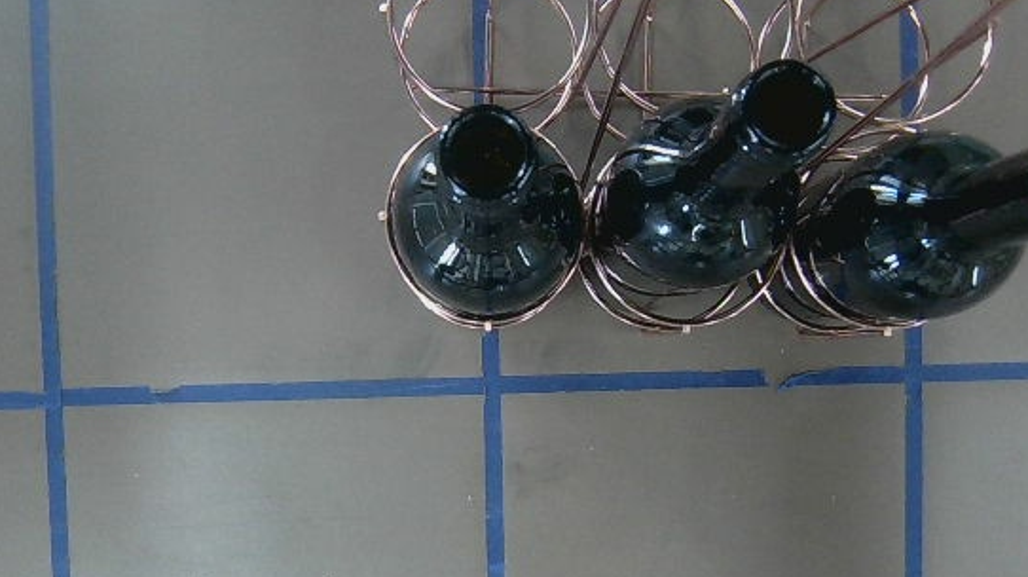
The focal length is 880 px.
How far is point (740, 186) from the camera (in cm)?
27.5
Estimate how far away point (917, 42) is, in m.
0.485
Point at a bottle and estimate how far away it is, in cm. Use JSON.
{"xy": [486, 213], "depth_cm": 24.5}
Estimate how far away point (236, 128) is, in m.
0.483
